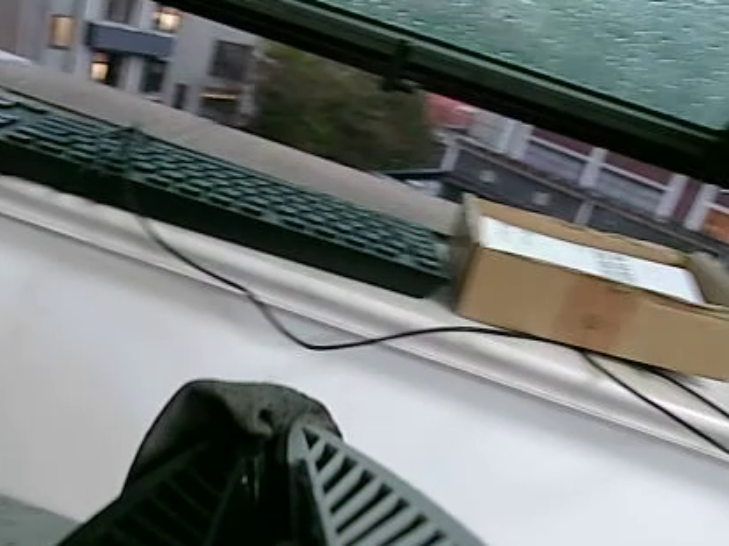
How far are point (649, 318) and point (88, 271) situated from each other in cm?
36.9

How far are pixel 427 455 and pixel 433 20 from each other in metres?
0.440

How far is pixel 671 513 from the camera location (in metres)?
0.553

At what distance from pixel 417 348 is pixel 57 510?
306mm

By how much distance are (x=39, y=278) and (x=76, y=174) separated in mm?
81

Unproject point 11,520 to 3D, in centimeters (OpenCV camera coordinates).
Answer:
(-26.2, 18.4, 56.8)

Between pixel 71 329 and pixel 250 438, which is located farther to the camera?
pixel 71 329

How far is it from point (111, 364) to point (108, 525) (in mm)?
475

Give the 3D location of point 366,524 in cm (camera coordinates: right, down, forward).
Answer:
(0.0, 3.2, 10.2)

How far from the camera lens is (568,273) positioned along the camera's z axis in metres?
0.520

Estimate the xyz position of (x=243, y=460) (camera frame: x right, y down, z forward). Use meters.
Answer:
(-0.018, 0.029, 0.120)

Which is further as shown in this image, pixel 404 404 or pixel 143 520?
pixel 404 404

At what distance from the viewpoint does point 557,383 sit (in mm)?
523

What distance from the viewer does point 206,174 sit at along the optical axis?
56.6 centimetres

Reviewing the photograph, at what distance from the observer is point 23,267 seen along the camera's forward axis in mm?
526

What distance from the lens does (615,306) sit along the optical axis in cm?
52.8

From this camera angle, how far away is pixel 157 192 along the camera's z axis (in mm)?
507

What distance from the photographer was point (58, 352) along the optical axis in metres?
0.548

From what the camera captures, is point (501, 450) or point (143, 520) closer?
point (143, 520)

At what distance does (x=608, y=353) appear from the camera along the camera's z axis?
21.44 inches

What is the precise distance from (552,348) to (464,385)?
0.206 feet
